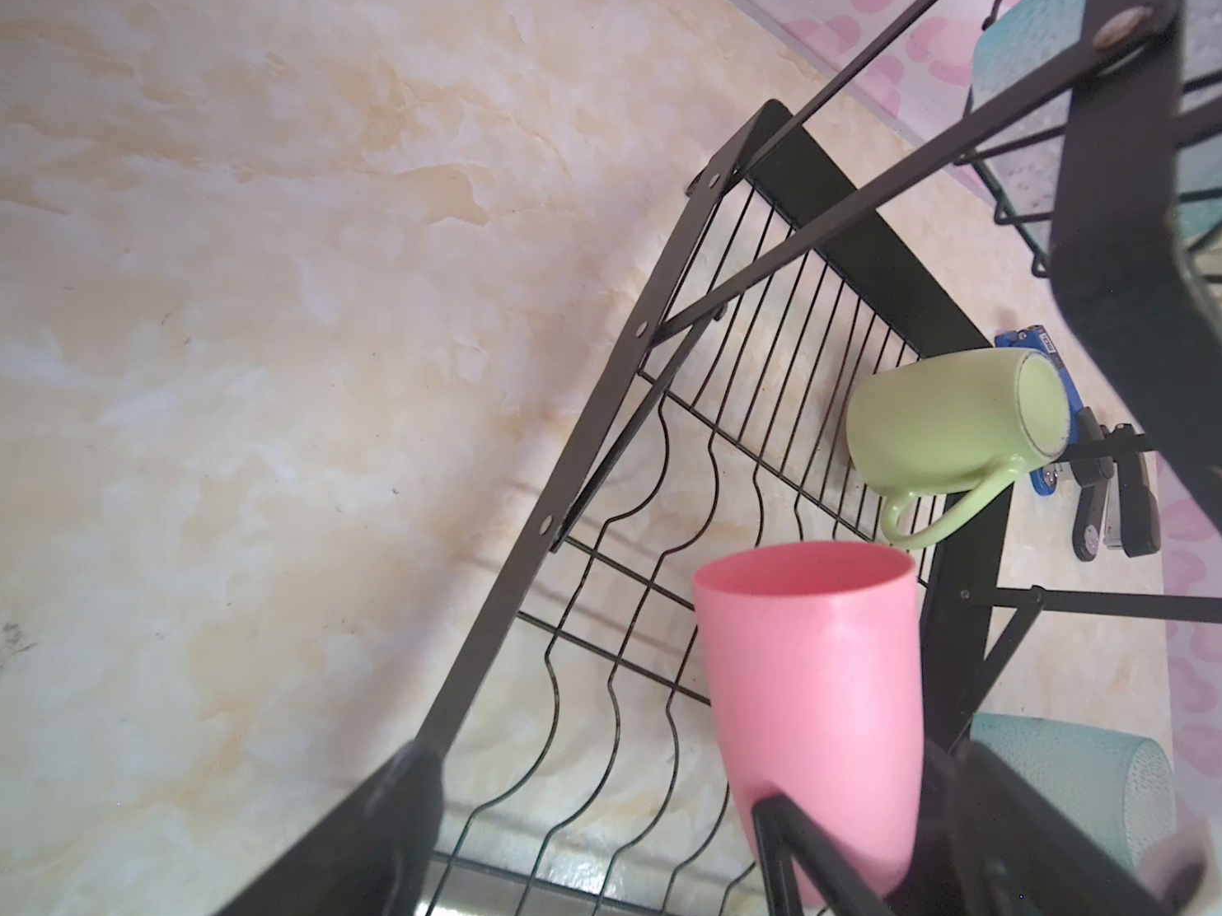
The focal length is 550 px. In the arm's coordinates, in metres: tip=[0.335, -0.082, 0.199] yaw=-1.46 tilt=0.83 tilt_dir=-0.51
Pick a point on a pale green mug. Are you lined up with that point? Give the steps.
Pale green mug: at (956, 422)
Going straight down, the gripper lands at: (458, 644)
Error right in the picture ≈ 0.234 m
Error up in the picture ≈ 0.107 m
Picture right, in the arm's axes = (cos(yaw), sin(yaw)) = (cos(-1.46), sin(-1.46)) = (0.111, -0.994)
Picture up, in the arm's axes = (-sin(yaw), cos(yaw)) = (0.994, 0.111)
Move = error right * picture right + error up * picture up = 0.234 * (0.111, -0.994) + 0.107 * (0.994, 0.111) = (0.132, -0.221) m
Goal = tip + move = (0.335, -0.082) + (0.132, -0.221) = (0.467, -0.303) m
Distance to move = sqrt(0.132^2 + (-0.221)^2) = 0.257 m
Lined up (within 0.02 m)? 0.257 >= 0.02, so no
